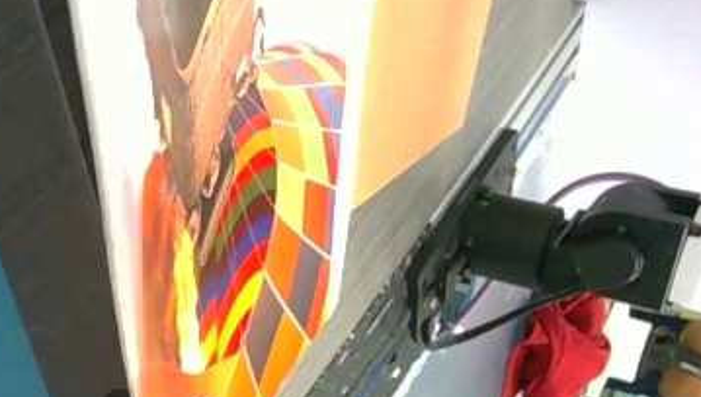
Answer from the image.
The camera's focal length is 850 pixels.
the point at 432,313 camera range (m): 0.62
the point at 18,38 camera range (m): 0.22
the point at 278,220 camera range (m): 0.34
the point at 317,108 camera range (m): 0.35
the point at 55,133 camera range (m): 0.24
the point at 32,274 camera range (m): 0.24
